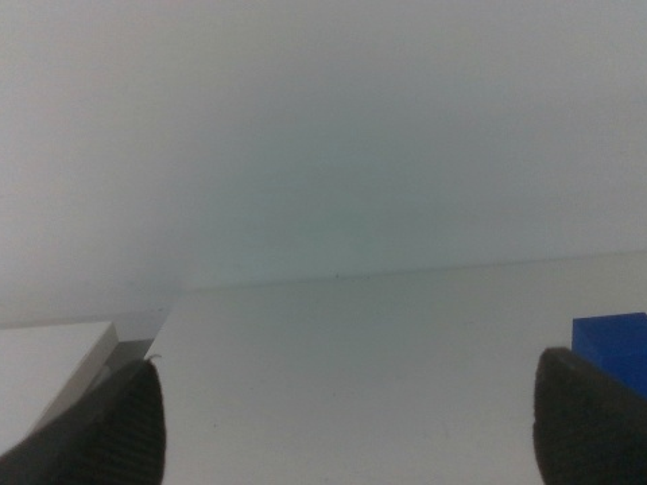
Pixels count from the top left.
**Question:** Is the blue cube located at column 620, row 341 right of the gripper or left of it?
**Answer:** Right, I think.

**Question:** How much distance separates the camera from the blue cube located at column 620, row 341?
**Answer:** Close to 39.2 centimetres.

